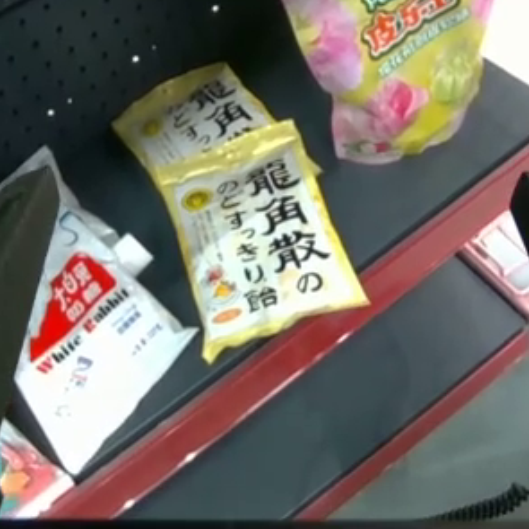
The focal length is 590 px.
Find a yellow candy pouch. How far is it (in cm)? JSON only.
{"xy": [264, 251], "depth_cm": 47.1}
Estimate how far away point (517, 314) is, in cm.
82.6
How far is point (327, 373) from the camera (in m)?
0.834
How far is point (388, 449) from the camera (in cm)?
78.4
